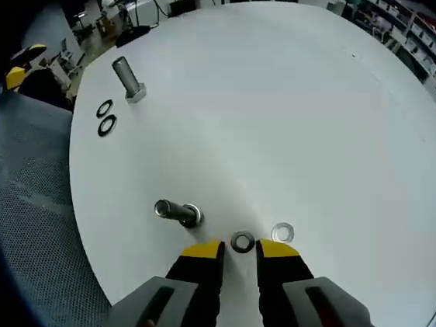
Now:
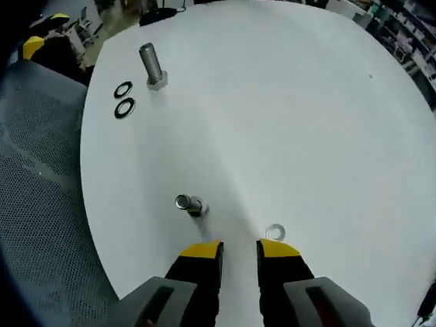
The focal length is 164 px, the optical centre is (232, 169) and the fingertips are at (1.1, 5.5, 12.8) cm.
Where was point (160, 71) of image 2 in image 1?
[137, 83]
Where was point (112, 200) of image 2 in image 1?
[104, 219]
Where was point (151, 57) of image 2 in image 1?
[125, 70]
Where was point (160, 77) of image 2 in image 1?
[137, 89]
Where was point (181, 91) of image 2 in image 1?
[163, 101]
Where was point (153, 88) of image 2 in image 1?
[132, 101]
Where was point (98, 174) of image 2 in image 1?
[88, 194]
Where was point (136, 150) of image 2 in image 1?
[122, 164]
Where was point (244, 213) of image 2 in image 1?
[248, 214]
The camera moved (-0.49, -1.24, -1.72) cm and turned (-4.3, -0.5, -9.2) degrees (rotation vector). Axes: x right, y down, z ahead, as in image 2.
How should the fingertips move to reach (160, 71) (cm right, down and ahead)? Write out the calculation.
In image 1: (137, 83)
Lens distortion: too large to triangulate
Depth by eye ≈ 18.2 cm
Right of the camera ≈ -9.9 cm
Down from the camera ≈ -13.4 cm
From the fingertips = (right, down, depth) − fingertips = (-9.9, -13.4, 18.2) − (1.1, 5.5, 12.8) = (-11.0, -18.9, 5.4) cm
Between the fingers? no
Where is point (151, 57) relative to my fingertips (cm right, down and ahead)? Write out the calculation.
In image 1: (125, 70)
Lens distortion: too large to triangulate
Depth by eye ≈ 15.1 cm
Right of the camera ≈ -10.1 cm
Down from the camera ≈ -13.8 cm
From the fingertips = (right, down, depth) − fingertips = (-10.1, -13.8, 15.1) − (1.1, 5.5, 12.8) = (-11.2, -19.3, 2.3) cm
Between the fingers? no
